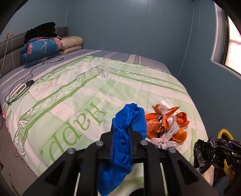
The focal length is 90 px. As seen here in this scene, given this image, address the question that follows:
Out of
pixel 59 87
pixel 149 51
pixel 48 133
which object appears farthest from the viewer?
pixel 149 51

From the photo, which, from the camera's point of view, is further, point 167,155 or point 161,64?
point 161,64

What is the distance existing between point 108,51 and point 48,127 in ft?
5.41

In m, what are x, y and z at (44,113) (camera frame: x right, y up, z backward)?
(-0.247, -0.036, -0.226)

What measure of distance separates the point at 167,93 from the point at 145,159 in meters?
0.45

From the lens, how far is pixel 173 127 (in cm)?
21.8

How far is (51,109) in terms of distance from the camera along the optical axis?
25.0 centimetres

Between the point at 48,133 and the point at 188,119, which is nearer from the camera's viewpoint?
the point at 48,133

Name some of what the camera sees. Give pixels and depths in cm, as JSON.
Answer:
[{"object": "blue plastic bag", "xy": [126, 135], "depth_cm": 9.5}]

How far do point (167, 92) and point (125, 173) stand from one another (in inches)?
17.63

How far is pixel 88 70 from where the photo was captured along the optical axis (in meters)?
0.55

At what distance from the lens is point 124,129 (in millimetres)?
102

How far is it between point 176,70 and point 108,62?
55.21 inches

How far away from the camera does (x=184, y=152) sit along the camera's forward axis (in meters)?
0.19

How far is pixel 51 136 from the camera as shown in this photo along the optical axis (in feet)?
0.57

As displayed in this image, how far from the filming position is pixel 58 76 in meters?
0.46

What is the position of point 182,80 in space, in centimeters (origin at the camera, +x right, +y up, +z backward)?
(105.5, 37.9, -129.8)

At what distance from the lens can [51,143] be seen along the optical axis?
161mm
